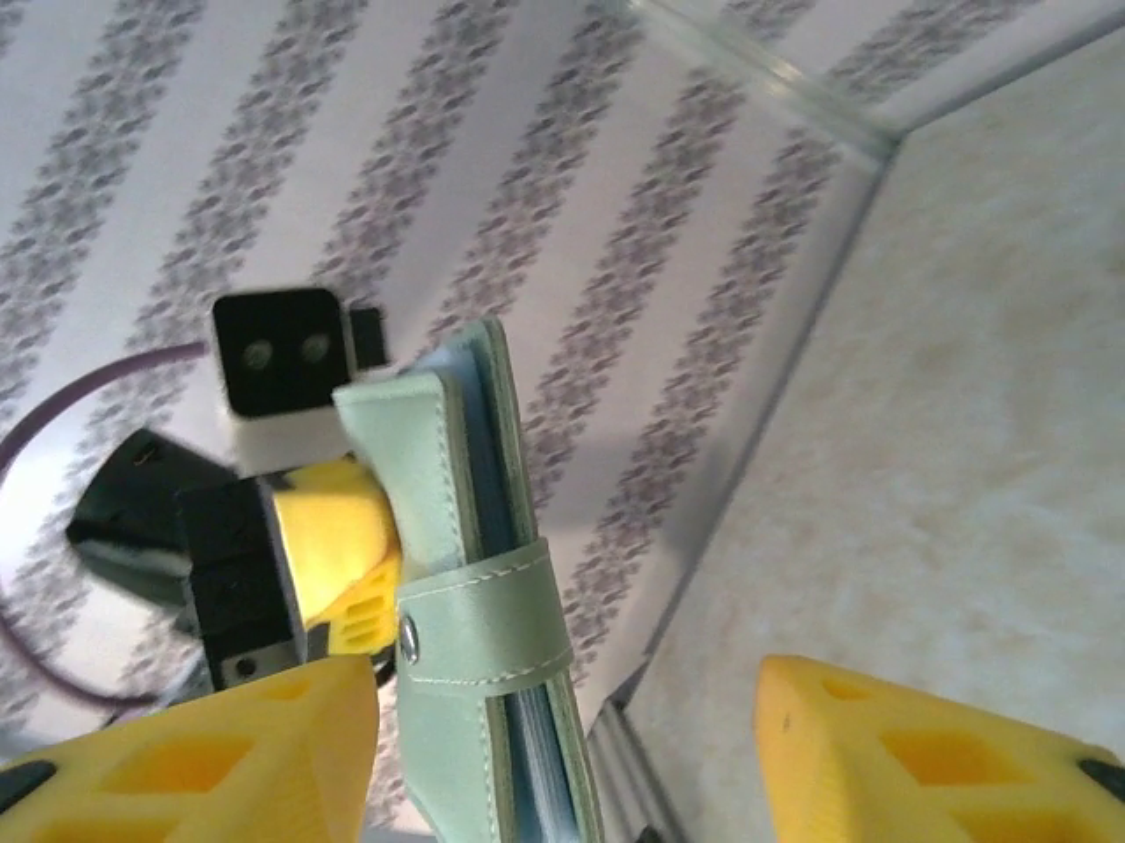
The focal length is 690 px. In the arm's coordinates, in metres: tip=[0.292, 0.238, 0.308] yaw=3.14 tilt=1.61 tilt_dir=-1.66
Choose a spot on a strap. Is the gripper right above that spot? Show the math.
Strap: pixel (486, 627)
Spot straight below the gripper: right of the image
Gap right in the image: about -0.012 m
Gap up in the image: about 0.022 m
Image right, in the arm's axes = (cos(yaw), sin(yaw)) = (cos(3.14), sin(3.14)) = (-1.000, 0.002)
Image up, in the arm's axes = (-sin(yaw), cos(yaw)) = (-0.002, -1.000)
Move = gap right * image right + gap up * image up = -0.012 * (-1.000, 0.002) + 0.022 * (-0.002, -1.000) = (0.012, -0.022) m
Target = tip + move = (0.292, 0.238) + (0.012, -0.022) = (0.304, 0.216) m
Length of the move = sqrt(0.012^2 + (-0.022)^2) = 0.025 m
Lined up (within 0.02 m)? 0.025 >= 0.02, so no
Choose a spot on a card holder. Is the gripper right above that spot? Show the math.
Card holder: pixel (489, 729)
Spot straight below the gripper: right of the image
Gap right in the image: about -0.027 m
Gap up in the image: about 0.018 m
Image right, in the arm's axes = (cos(yaw), sin(yaw)) = (cos(3.14), sin(3.14)) = (-1.000, 0.002)
Image up, in the arm's axes = (-sin(yaw), cos(yaw)) = (-0.002, -1.000)
Move = gap right * image right + gap up * image up = -0.027 * (-1.000, 0.002) + 0.018 * (-0.002, -1.000) = (0.027, -0.018) m
Target = tip + move = (0.292, 0.238) + (0.027, -0.018) = (0.319, 0.220) m
Length of the move = sqrt(0.027^2 + (-0.018)^2) = 0.032 m
Lined up (within 0.02 m)? 0.032 >= 0.02, so no
